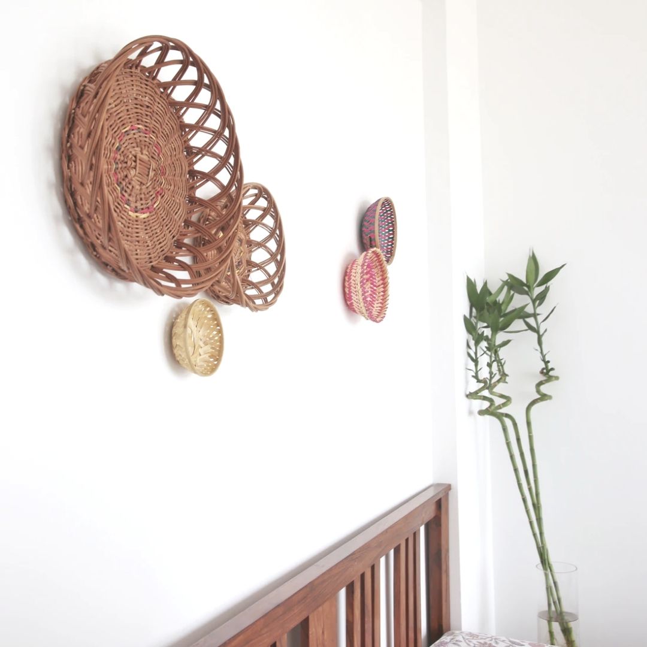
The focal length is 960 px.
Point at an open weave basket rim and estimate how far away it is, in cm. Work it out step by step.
Position in the image: (274, 259)
Opposite edges: (248, 308), (266, 187)
Span in the image = √((266 − 248)² + (308 − 187)²) = 122 px
Real span ≈ 23.8 cm
Depth = focal length × real span ÷ span in the image = 960 × 23.8 ÷ 122 = 187.3 cm
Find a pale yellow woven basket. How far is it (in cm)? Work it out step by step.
Position in the image: (199, 338)
Opposite edges: (197, 299), (200, 374)
Span in the image = √((200 − 197)² + (374 − 299)²) = 75 px
Real span ≈ 13.0 cm
Depth = focal length × real span ÷ span in the image = 960 × 13.0 ÷ 75 = 166.4 cm
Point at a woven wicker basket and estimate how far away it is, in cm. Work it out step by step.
Position in the image: (153, 168)
Opposite edges: (137, 40), (170, 294)
Span in the image = √((170 − 137)² + (294 − 40)²) = 256 px
Real span ≈ 41.8 cm
Depth = focal length × real span ÷ span in the image = 960 × 41.8 ÷ 256 = 156.8 cm
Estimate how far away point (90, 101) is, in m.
1.45
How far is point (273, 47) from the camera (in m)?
2.00
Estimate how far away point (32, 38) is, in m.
1.43
